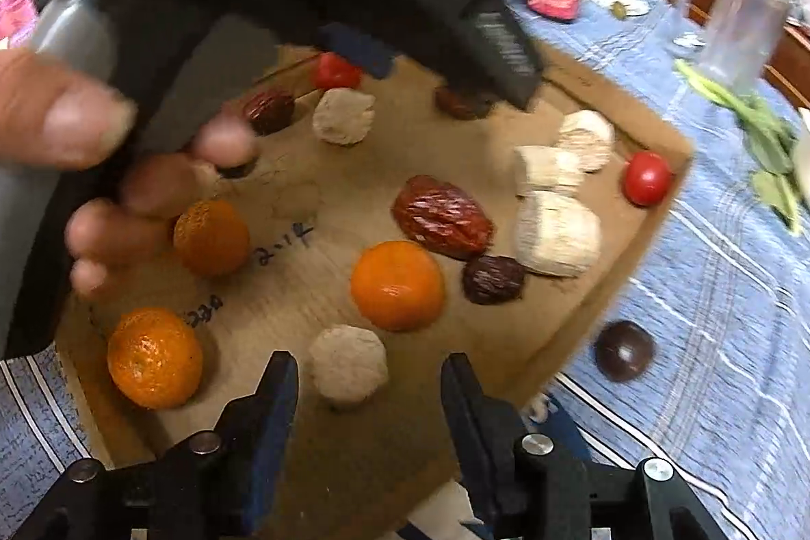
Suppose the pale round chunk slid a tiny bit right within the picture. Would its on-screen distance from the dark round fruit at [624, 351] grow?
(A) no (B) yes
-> A
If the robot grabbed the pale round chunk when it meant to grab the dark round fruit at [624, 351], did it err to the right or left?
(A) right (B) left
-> B
